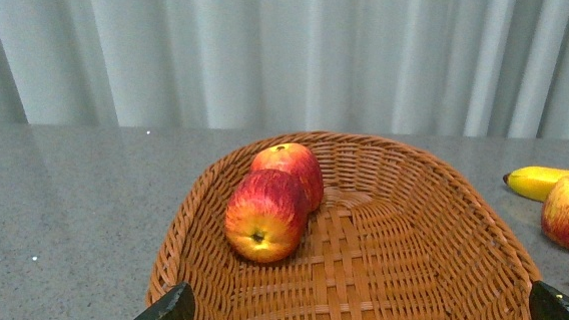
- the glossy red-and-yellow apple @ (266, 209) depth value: 300 millimeters
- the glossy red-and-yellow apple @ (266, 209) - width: 63 millimeters
